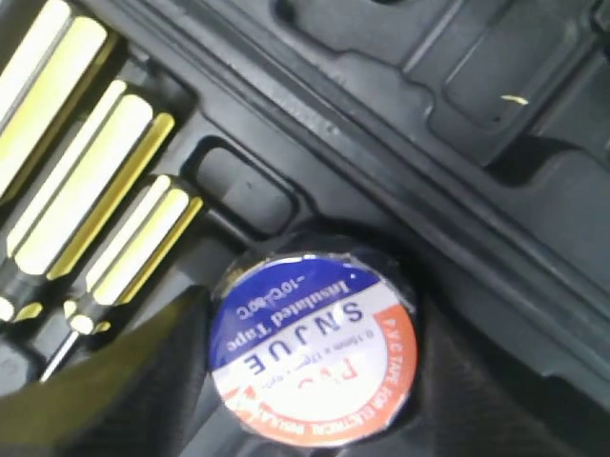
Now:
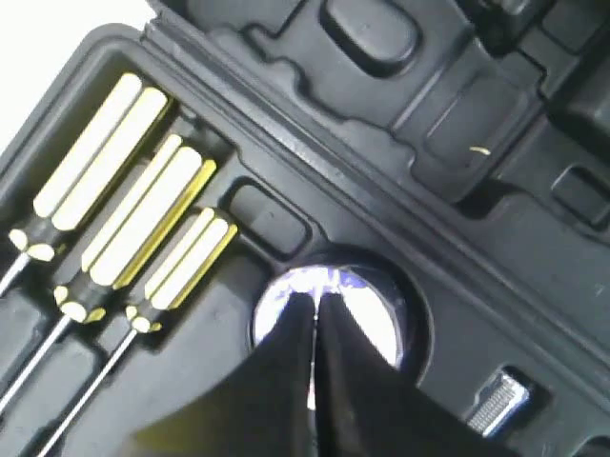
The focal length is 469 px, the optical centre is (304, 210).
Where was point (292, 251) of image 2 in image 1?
[276, 231]
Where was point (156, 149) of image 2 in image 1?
[98, 101]
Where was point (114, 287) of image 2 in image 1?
[49, 276]
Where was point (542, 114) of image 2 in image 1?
[597, 51]
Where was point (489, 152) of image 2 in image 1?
[527, 102]
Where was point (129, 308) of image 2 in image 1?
[67, 304]
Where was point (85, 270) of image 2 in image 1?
[10, 257]
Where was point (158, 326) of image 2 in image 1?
[106, 325]
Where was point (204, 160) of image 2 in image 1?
[156, 113]
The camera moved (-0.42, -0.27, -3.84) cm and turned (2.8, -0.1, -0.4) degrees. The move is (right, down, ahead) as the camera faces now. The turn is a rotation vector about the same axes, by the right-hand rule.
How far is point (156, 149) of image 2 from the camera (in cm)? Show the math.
Match in image 1: (98, 101)
Lens distortion: small
Corrected for the turn = (98, 101) rotated by (-2.8, 0.1, 0.4) degrees = (102, 124)
Parallax in x = 102 - 156 = -54 px
Pixels from centre = 102 - 304 = -202 px
Depth = (focal length * move right - pixels from centre * move ahead) / parallax = (469 * (-0.42) - (-202) * (-3.84)) / (-54) = (-196.98 - 775.68) / (-54) = -972.66 / (-54) = 18.0 cm
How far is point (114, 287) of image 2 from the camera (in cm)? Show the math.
Match in image 1: (49, 276)
Lens distortion: small
Corrected for the turn = (49, 276) rotated by (-2.8, 0.1, 0.4) degrees = (47, 298)
Parallax in x = 47 - 114 = -67 px
Pixels from centre = 47 - 304 = -257 px
Depth = (focal length * move right - pixels from centre * move ahead) / parallax = (469 * (-0.42) - (-257) * (-3.84)) / (-67) = (-196.98 - 986.88) / (-67) = -1183.86 / (-67) = 17.7 cm
